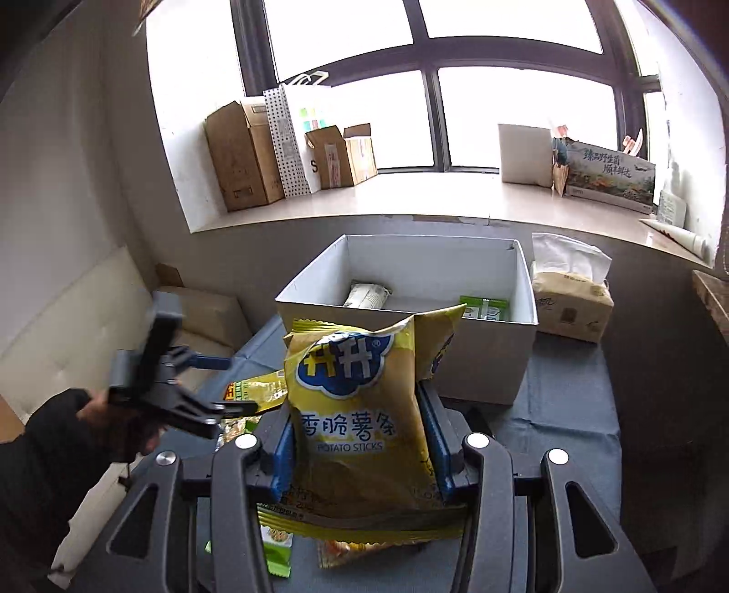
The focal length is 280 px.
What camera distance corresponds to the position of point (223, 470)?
6.3 cm

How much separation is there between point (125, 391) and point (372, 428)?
9.57 inches

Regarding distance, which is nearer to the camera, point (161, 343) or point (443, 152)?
point (161, 343)

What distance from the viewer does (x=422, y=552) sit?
0.579 ft

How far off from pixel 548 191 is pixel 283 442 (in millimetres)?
811

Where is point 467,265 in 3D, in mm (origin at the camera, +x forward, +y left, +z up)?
(412, -169, 79)

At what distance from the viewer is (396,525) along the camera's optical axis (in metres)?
0.090

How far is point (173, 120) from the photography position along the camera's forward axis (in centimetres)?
61.4

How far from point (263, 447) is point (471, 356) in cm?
23.3

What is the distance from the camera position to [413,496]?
3.50 inches

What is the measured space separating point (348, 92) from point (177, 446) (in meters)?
1.205

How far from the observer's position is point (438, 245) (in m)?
0.413

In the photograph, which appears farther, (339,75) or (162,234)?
(162,234)

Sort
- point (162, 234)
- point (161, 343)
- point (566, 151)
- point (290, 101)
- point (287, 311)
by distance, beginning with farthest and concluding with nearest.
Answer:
point (162, 234)
point (290, 101)
point (566, 151)
point (287, 311)
point (161, 343)

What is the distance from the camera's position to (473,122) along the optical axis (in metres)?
0.745

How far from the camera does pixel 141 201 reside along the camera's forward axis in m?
0.861

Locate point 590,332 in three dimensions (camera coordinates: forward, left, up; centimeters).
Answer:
(30.9, -34.1, -2.5)

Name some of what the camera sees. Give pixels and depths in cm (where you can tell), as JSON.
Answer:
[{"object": "tissue pack", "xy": [572, 296], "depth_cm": 30.4}, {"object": "white box", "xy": [483, 365], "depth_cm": 26.3}, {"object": "green packet", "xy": [485, 308], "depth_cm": 40.9}, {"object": "printed carton", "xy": [608, 175]}, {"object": "white packet", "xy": [367, 294], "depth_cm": 43.5}]
